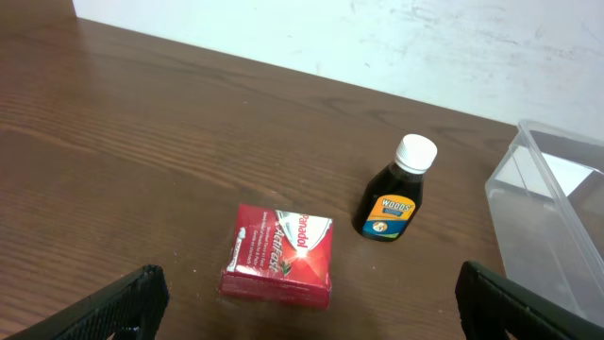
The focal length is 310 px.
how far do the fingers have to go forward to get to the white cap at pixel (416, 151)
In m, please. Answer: 0.161
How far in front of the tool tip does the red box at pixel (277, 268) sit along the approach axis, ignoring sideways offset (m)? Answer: 0.105
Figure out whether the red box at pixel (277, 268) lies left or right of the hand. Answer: left
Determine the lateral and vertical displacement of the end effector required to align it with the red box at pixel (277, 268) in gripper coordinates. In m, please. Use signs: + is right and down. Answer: (-0.020, 0.097)
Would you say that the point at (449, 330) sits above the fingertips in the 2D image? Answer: no
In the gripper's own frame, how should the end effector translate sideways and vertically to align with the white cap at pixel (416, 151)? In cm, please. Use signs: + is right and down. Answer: (9.2, 2.4)
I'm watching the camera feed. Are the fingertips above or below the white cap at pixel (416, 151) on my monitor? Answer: below
